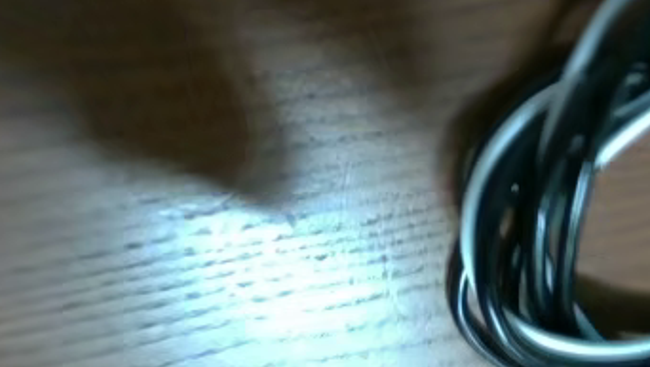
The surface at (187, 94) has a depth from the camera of 4.3 inches.
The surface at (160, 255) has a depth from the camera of 4.8 inches.
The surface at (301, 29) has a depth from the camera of 4.2 inches.
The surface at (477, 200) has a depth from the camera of 4.6 inches.
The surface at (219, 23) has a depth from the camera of 4.1 inches.
